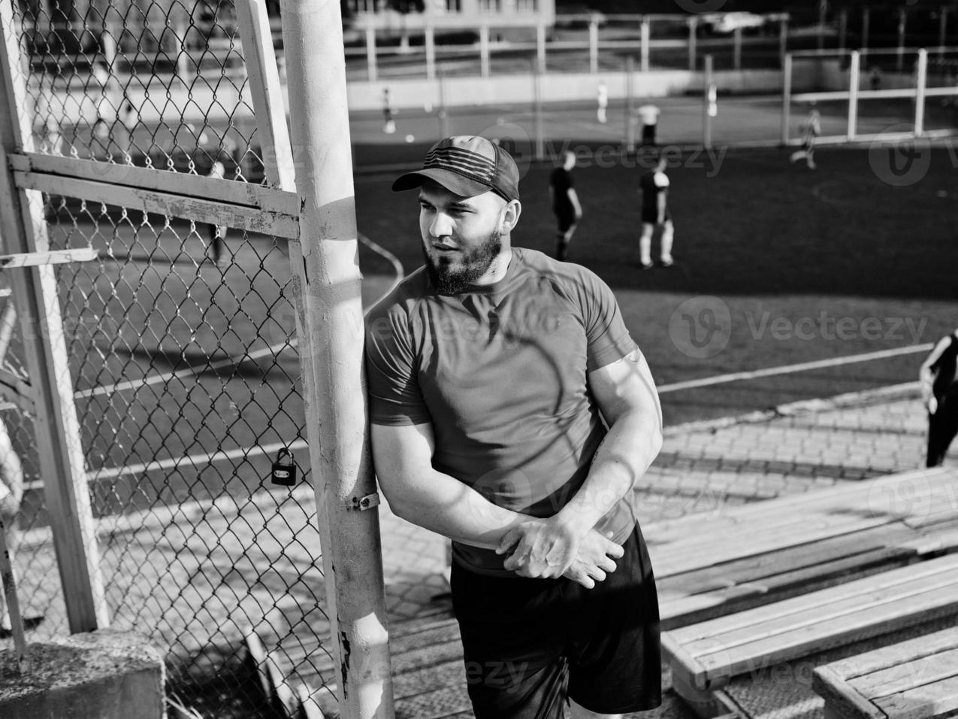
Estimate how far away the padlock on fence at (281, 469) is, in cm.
272.3
